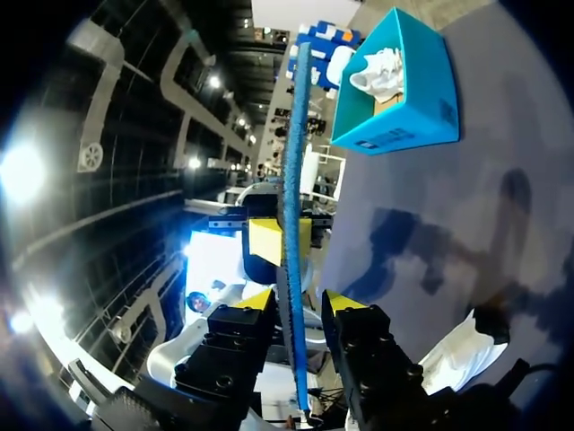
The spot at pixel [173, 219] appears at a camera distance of 204 inches.
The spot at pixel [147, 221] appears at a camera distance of 164 inches.
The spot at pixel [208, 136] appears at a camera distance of 232 inches.
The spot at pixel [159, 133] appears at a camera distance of 150 inches.
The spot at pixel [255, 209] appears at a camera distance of 8 inches.
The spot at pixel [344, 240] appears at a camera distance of 28 inches.
